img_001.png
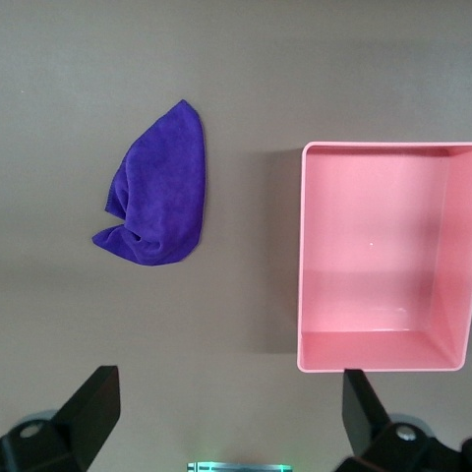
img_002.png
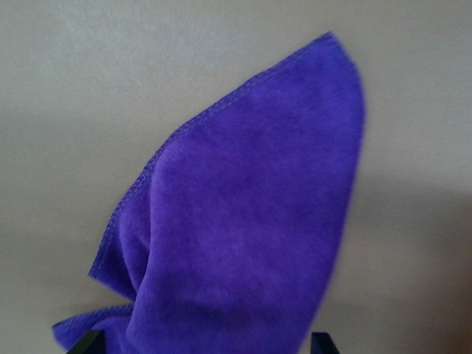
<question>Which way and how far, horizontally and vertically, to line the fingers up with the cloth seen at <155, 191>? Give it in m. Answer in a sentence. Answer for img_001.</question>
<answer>Move the gripper 0.139 m to the left and 0.080 m up.</answer>
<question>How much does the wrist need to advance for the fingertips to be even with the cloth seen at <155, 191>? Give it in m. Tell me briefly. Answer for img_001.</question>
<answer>0.404 m.</answer>
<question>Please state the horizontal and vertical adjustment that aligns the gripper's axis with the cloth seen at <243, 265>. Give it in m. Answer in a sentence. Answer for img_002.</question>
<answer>Shift 0.016 m to the right and 0.024 m up.</answer>
